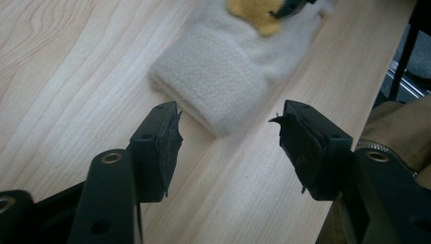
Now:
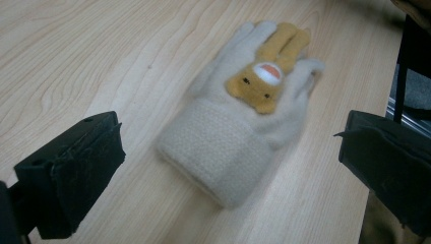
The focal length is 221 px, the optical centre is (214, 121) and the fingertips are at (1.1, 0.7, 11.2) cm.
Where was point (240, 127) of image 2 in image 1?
[237, 54]
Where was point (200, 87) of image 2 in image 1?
[198, 16]
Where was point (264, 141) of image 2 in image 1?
[260, 72]
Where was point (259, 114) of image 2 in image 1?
[260, 37]
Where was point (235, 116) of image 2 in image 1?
[231, 42]
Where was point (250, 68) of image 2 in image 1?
out of view
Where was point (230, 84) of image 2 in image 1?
[230, 1]
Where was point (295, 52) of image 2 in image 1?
out of view
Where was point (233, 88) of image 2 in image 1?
[234, 5]
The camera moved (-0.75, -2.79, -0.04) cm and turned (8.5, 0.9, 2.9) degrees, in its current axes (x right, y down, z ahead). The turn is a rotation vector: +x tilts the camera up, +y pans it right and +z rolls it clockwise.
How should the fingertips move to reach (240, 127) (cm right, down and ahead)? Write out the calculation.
In image 1: (237, 54)
Lens distortion: small
Corrected for the turn = (237, 54) rotated by (-8.5, -0.9, -2.9) degrees = (230, 88)
Parallax in y = 88 - 127 = -39 px
Pixels from centre = 88 - 121 = -33 px
Depth = (focal length * move down - pixels from centre * move ahead) / parallax = (221 * (-2.79) - (-33) * (-0.04)) / (-39) = (-616.59 - 1.32) / (-39) = -617.91 / (-39) = 15.8 cm
Right of the camera = (x - centre x) * depth / focal length = (240 - 214) * 15.8 / 221 = 1.9 cm
Down from the camera = (y - centre y) * depth / focal length = (127 - 121) * 15.8 / 221 = 0.4 cm
From the fingertips = (right, down, depth) - fingertips = (1.9, 0.4, 15.8) - (1.1, 0.7, 11.2) = (0.8, -0.3, 4.6) cm
Would the fingertips close on that exact spot? no
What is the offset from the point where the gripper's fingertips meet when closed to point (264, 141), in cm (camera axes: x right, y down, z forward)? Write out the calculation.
In image 1: (260, 72)
Lens distortion: small
Corrected for the turn = (260, 72) rotated by (-8.5, -0.9, -2.9) degrees = (254, 104)
Parallax in y = 104 - 141 = -37 px
Pixels from centre = 104 - 121 = -17 px
Depth = (focal length * move down - pixels from centre * move ahead) / parallax = (221 * (-2.79) - (-17) * (-0.04)) / (-37) = (-616.59 - 0.68) / (-37) = -617.27 / (-37) = 16.7 cm
Right of the camera = (x - centre x) * depth / focal length = (264 - 214) * 16.7 / 221 = 3.8 cm
Down from the camera = (y - centre y) * depth / focal length = (141 - 121) * 16.7 / 221 = 1.5 cm
From the fingertips = (right, down, depth) - fingertips = (3.8, 1.5, 16.7) - (1.1, 0.7, 11.2) = (2.7, 0.8, 5.5) cm
Would the fingertips close on that exact spot? no
